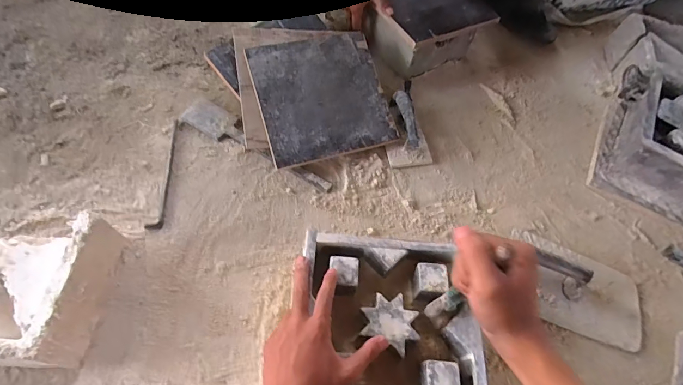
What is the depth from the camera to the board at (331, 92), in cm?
75.1
